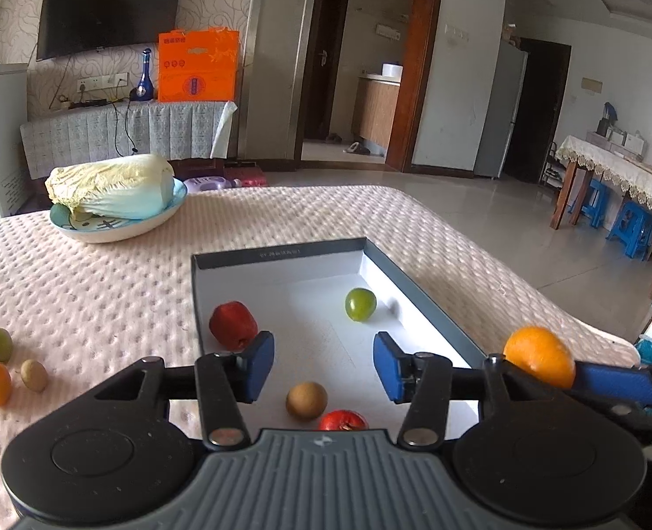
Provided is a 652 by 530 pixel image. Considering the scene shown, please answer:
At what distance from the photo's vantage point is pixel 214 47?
124.5 cm

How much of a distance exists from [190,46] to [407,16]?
2904 millimetres

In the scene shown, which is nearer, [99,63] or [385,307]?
[385,307]

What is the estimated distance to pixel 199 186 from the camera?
152.2 cm

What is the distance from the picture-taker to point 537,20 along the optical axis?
2.75 metres

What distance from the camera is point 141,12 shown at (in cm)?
121.3

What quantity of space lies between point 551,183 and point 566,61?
64.26 inches

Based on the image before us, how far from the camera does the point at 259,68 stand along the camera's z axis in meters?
1.73

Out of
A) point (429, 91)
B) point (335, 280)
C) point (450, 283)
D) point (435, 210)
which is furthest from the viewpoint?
point (429, 91)

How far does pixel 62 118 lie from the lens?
3.662 feet

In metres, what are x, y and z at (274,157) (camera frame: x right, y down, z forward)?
(-0.345, -0.722, 2.119)

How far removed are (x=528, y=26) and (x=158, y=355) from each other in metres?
5.10

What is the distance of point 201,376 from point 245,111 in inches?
81.85

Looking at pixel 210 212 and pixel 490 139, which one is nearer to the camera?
pixel 210 212

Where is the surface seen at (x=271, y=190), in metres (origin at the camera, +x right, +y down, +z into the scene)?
(-0.091, -0.125, 0.532)

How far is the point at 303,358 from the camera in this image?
0.23 m

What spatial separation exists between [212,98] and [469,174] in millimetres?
2485

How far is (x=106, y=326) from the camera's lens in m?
0.23

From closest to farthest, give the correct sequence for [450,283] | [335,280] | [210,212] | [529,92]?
[335,280]
[450,283]
[210,212]
[529,92]

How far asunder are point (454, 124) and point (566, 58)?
221.9 cm

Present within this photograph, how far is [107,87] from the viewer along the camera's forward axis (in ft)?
4.69

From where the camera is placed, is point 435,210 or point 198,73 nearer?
point 198,73

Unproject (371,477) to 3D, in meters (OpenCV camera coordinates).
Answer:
(0.008, 0.036, 0.046)
